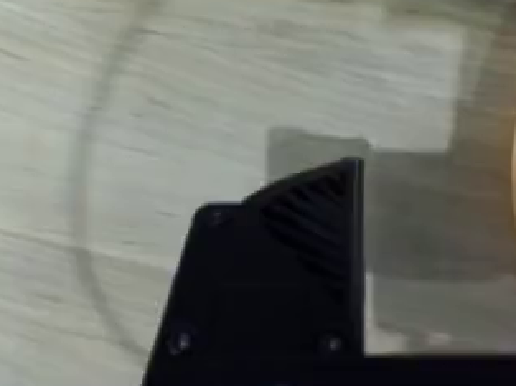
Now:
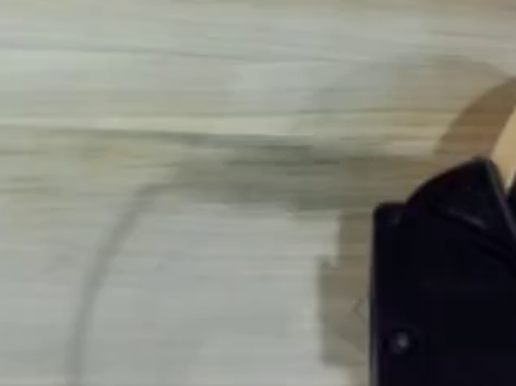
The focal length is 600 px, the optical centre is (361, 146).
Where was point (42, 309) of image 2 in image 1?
[128, 151]
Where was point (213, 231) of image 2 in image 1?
[366, 93]
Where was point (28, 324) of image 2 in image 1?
[111, 167]
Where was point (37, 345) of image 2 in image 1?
[120, 196]
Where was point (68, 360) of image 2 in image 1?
[157, 224]
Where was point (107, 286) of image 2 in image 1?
[214, 139]
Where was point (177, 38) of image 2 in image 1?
out of view
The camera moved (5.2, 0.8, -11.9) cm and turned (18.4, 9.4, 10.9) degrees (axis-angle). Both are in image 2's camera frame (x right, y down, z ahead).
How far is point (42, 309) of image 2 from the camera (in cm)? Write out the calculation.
Same point in image 1: (128, 151)
Lens distortion: small
With the camera's turn undone = (128, 151) rotated by (-18.4, -9.4, -10.9) degrees = (9, 423)
Shift in y = 423 - 309 = 114 px
Pixels from centre = 423 - 146 = 277 px
Depth = (focal length * move down - pixels from centre * move ahead) / shift = (600 * 0.8 - 277 * (-11.9)) / 114 = (480 - (-3296.3)) / 114 = 3776.3 / 114 = 33.1 cm
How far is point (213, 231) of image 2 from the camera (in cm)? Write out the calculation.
Same point in image 1: (366, 93)
Lens distortion: small
With the camera's turn undone = (366, 93) rotated by (-18.4, -9.4, -10.9) degrees = (274, 298)
Shift in y = 298 - 231 = 67 px
Pixels from centre = 298 - 146 = 152 px
Depth = (focal length * move down - pixels from centre * move ahead) / shift = (600 * 0.8 - 152 * (-11.9)) / 67 = (480 - (-1808.8)) / 67 = 2288.8 / 67 = 34.2 cm
